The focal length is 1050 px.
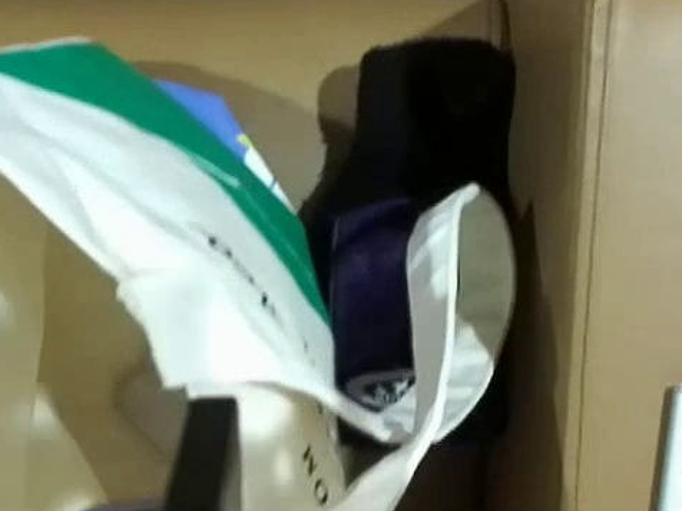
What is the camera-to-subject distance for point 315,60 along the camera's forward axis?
2.003 ft

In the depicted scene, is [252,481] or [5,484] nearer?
[252,481]

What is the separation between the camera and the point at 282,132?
605 millimetres

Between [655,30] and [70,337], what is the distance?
14.72 inches

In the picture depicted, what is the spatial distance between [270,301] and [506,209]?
0.734 ft

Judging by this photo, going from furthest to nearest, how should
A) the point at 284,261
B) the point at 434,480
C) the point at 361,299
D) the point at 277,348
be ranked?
the point at 434,480 → the point at 361,299 → the point at 284,261 → the point at 277,348

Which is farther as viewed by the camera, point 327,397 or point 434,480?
point 434,480

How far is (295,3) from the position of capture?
62.6 centimetres

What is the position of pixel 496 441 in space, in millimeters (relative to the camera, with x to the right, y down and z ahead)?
(86, 104, 580)

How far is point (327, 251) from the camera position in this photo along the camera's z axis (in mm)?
568

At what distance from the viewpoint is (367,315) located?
536mm

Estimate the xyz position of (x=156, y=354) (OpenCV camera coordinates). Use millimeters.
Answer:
(-49, 26, 275)

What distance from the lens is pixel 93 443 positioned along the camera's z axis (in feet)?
2.005

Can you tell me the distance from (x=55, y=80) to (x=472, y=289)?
0.661 feet

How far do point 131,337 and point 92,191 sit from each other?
308 millimetres

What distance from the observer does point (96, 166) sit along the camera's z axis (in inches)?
13.49

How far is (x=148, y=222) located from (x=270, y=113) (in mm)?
289

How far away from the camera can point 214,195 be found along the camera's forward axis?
0.421m

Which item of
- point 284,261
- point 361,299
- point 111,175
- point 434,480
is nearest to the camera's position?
point 111,175

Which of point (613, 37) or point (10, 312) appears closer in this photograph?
point (613, 37)

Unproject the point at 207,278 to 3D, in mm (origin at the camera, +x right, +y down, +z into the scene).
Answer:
(-37, 7, 292)

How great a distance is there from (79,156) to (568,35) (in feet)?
0.621

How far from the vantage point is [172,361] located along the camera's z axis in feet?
0.901
